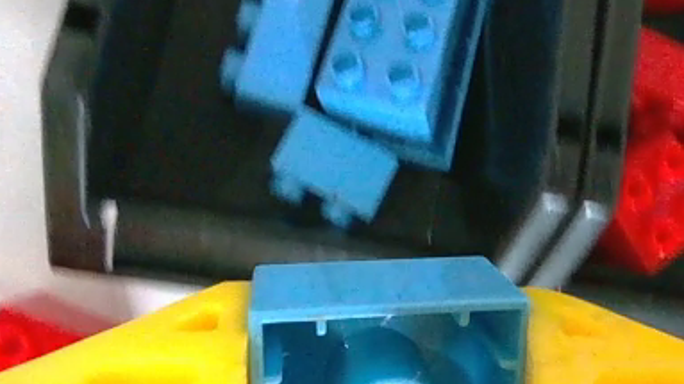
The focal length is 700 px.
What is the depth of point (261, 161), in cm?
22.5
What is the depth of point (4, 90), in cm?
21.3
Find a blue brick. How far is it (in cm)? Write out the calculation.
Pixel: (322, 159)
Opposite edges: (278, 145), (382, 197)
Size in pixels = √((382 - 278)² + (197 - 145)²) = 116 px
Actual size ≈ 3.3 cm
Depth = focal length · actual size / size in pixels = 700 · 3.3 / 116 = 19.9 cm
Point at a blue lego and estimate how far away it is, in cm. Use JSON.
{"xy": [386, 363], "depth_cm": 8.3}
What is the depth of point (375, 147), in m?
0.201
